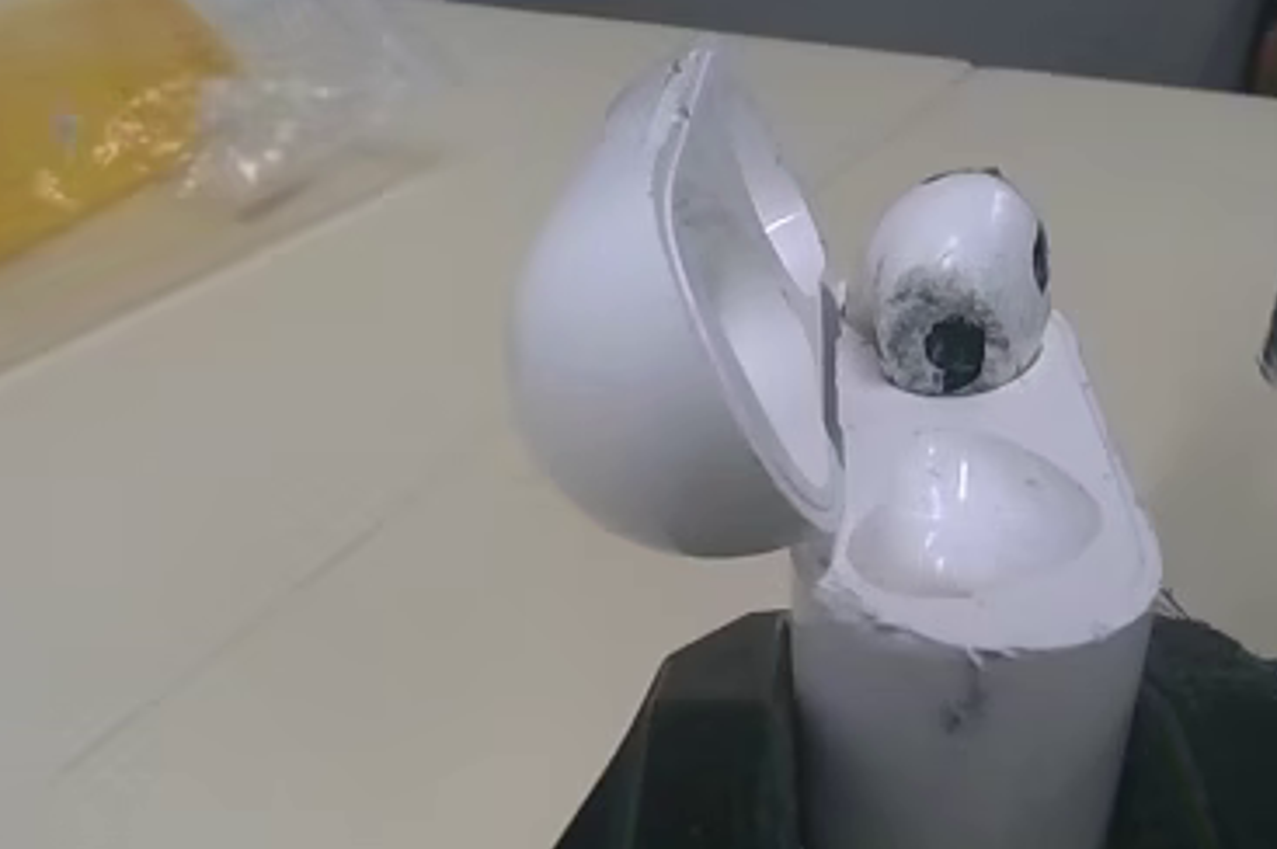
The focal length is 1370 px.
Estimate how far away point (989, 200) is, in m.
0.086
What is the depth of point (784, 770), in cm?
7.2
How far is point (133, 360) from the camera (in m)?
0.418
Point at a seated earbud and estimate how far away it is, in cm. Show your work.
Location: (955, 280)
Opposite edges: (949, 175), (949, 394)
Apparent size = 394 − 175 = 219 px
True size ≈ 1.4 cm
Depth = focal length × true size / apparent size = 1370 × 1.4 / 219 = 8.8 cm
